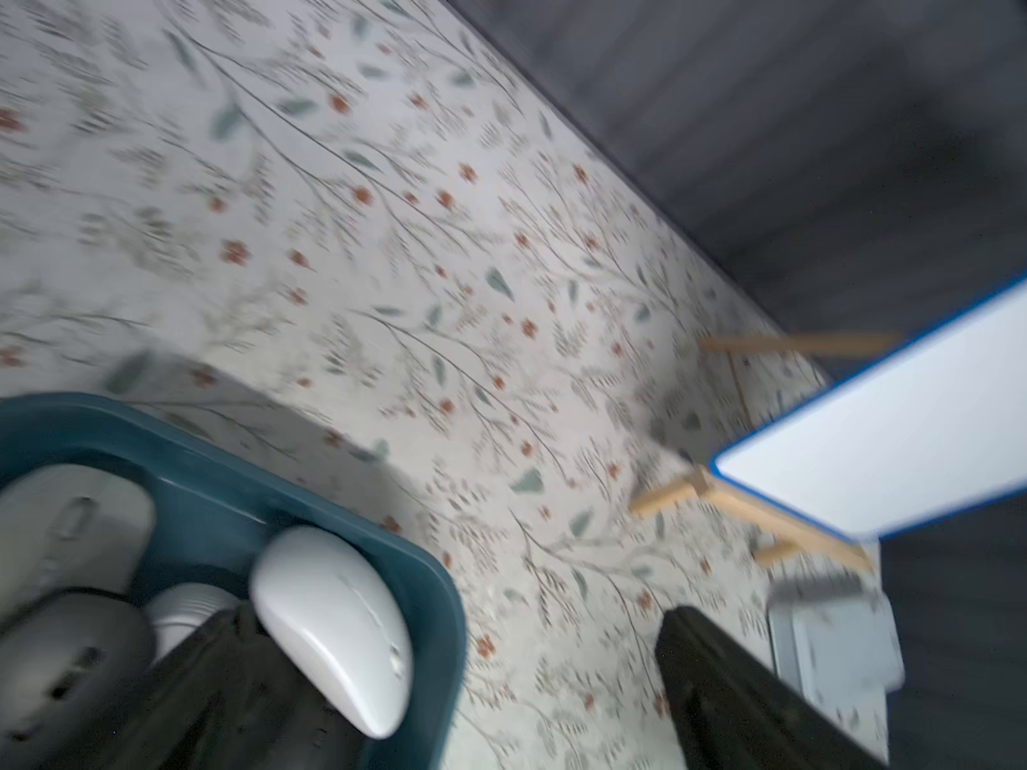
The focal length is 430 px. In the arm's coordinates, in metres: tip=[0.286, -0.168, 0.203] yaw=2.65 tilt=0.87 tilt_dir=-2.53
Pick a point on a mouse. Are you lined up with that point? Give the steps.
Mouse: at (328, 613)
Spot straight below the gripper: (318, 567)
Gap right in the picture ≈ 0.005 m
Gap up in the picture ≈ -0.019 m
Picture right, in the arm's axes = (cos(yaw), sin(yaw)) = (cos(2.65), sin(2.65)) = (-0.882, 0.472)
Picture up, in the arm's axes = (-sin(yaw), cos(yaw)) = (-0.472, -0.882)
Move = gap right × picture right + gap up × picture up = 0.005 × (-0.882, 0.472) + (-0.019) × (-0.472, -0.882) = (0.005, 0.019) m
New position = tip + move = (0.286, -0.168) + (0.005, 0.019) = (0.291, -0.149) m
Distance to move = √(0.005² + 0.019²) = 0.01965 m
Lined up (within 0.02 m)? 0.01965 < 0.02, so yes
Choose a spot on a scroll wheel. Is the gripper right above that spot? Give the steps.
Scroll wheel: at (80, 509)
Spot straight below the gripper: (318, 567)
Gap right in the picture ≈ -0.104 m
Gap up in the picture ≈ 0.027 m
Picture right, in the arm's axes = (cos(yaw), sin(yaw)) = (cos(2.65), sin(2.65)) = (-0.882, 0.472)
Picture up, in the arm's axes = (-sin(yaw), cos(yaw)) = (-0.472, -0.882)
Move = gap right × picture right + gap up × picture up = -0.104 × (-0.882, 0.472) + 0.027 × (-0.472, -0.882) = (0.079, -0.073) m
New position = tip + move = (0.286, -0.168) + (0.079, -0.073) = (0.365, -0.241) m
Distance to move = √(0.079² + (-0.073)²) = 0.108 m
Lined up (within 0.02 m)? 0.108 ≥ 0.02, so no
